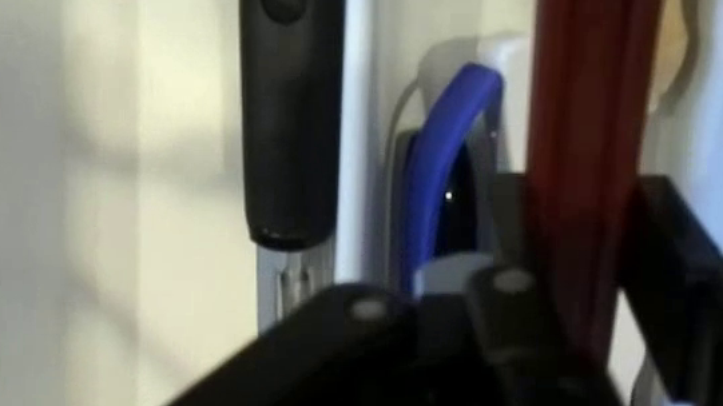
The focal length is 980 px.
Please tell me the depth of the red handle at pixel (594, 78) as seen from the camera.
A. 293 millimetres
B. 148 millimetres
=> B. 148 millimetres
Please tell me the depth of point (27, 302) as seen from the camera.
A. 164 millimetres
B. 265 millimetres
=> B. 265 millimetres
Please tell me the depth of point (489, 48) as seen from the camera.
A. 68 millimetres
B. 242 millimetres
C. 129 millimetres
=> B. 242 millimetres
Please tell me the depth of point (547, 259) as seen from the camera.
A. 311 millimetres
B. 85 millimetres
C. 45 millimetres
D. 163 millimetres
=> D. 163 millimetres
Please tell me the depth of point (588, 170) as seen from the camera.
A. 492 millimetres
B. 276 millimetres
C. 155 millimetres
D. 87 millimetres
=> C. 155 millimetres
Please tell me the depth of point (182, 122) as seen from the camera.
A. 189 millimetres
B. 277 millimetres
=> B. 277 millimetres
